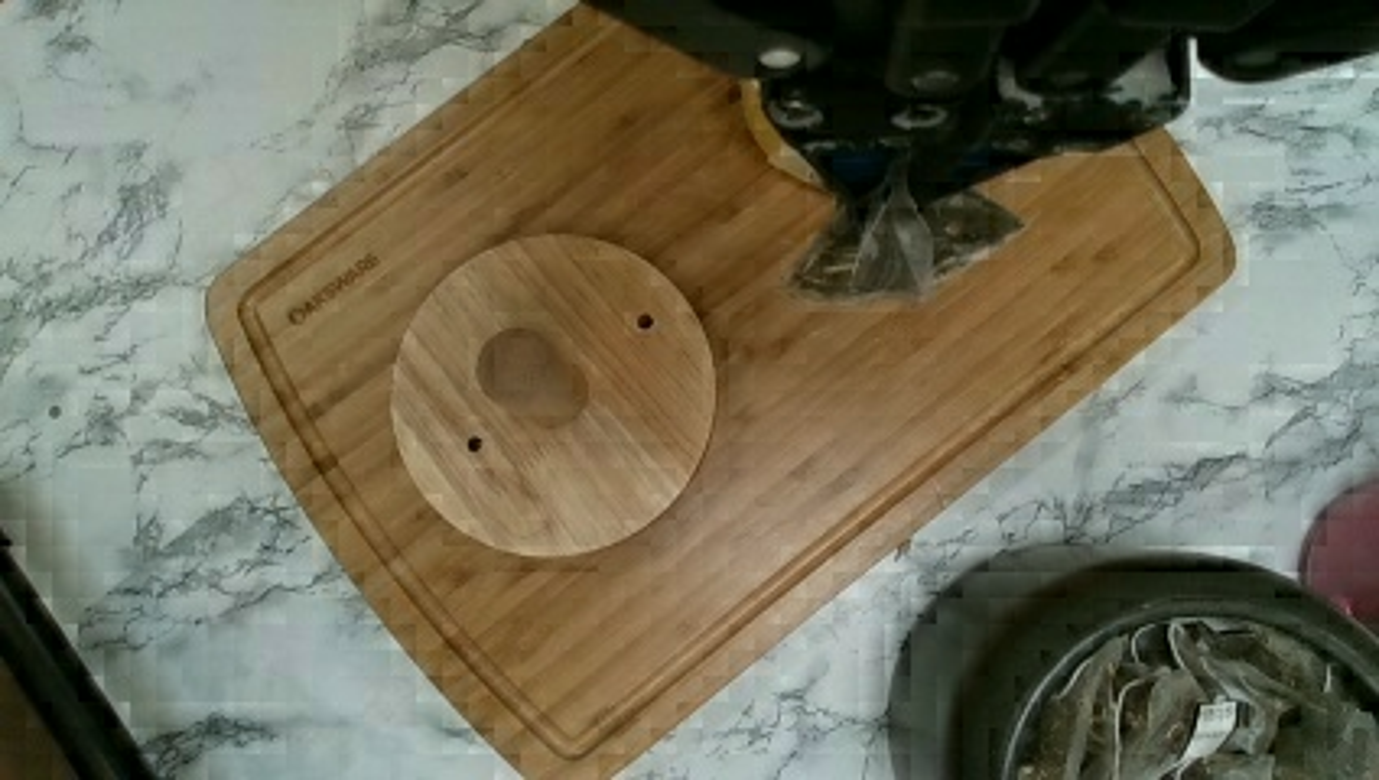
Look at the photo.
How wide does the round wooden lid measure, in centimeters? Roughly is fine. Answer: About 14 cm.
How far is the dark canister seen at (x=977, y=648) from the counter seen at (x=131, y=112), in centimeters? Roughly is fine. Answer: About 48 cm.
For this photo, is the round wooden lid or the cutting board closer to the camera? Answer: The round wooden lid.
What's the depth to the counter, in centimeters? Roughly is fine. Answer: About 52 cm.
